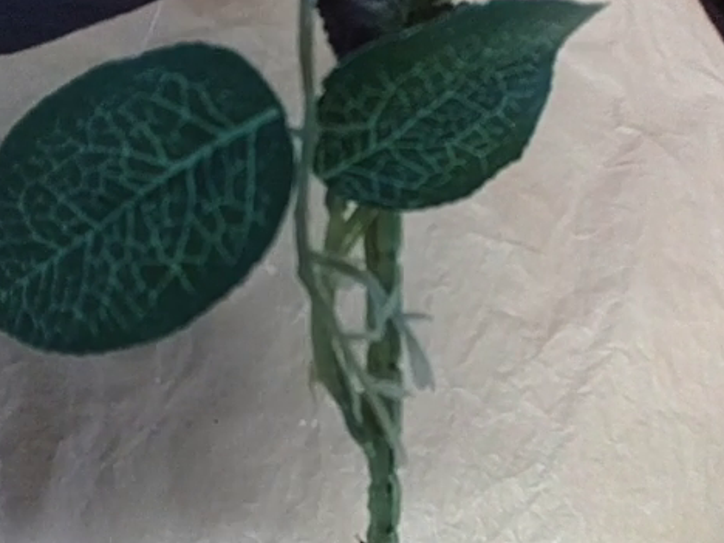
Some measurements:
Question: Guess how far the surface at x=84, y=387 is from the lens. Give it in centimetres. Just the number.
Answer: 12.1

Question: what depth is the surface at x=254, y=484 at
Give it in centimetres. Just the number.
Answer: 13.0

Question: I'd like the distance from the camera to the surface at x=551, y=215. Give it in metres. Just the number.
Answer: 0.177

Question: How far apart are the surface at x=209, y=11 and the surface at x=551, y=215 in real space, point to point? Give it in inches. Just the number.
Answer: 5.4

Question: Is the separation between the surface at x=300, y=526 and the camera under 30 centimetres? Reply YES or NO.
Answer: YES

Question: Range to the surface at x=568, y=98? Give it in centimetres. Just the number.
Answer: 19.0

